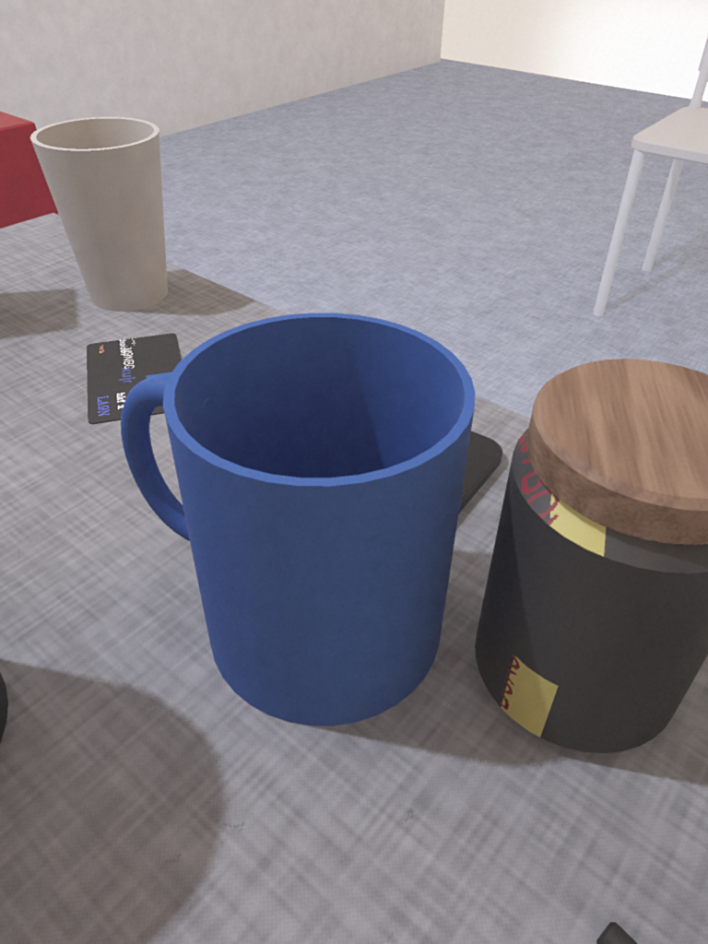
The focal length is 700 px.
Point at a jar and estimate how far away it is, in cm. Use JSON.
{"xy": [602, 557], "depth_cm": 17.3}
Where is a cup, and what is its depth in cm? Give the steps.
Location: (110, 206)
Endpoints: (94, 118), (104, 309)
Apparent size = sqrt((104 - 94)^2 + (309 - 118)^2) = 191 px
True size: about 11.8 cm
Distance = focal length * true size / apparent size = 700 * 11.8 / 191 = 43.2 cm
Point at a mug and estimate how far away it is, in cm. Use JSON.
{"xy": [313, 550], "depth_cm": 18.2}
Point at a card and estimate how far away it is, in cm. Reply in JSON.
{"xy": [125, 371], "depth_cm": 40.5}
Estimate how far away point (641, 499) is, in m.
0.162
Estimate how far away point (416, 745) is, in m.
0.232
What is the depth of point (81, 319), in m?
0.454
